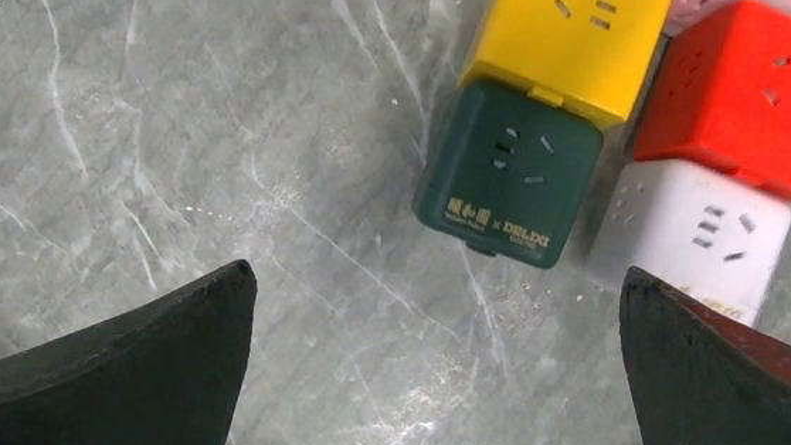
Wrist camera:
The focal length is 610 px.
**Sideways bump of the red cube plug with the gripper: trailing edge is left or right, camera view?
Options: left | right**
left

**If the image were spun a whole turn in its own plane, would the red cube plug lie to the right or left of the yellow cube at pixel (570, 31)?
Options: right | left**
right

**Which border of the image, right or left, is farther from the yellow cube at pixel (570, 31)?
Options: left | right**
left

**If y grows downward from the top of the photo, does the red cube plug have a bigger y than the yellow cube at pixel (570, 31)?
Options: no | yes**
yes

